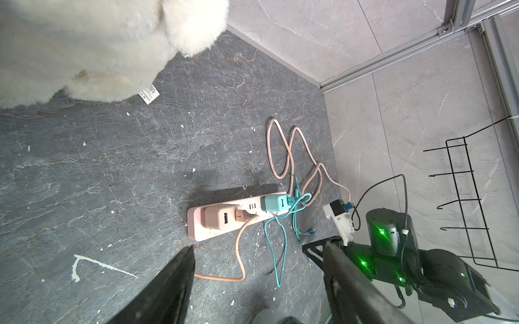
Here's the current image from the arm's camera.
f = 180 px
Ranked by vertical place in the image, with rank 1 nearest the top edge, which of the pink power strip at pixel x=199, y=233 or the white plush toy at pixel x=125, y=53 has the lower-numbered rank? the white plush toy
Which of left or right would make the claim 'the white plush toy at pixel x=125, y=53 isn't on the gripper's ___' the truth, judging by the camera view? right
If the camera were level and pointing due south, would the white plush toy at pixel x=125, y=53 be toward the west or east? east
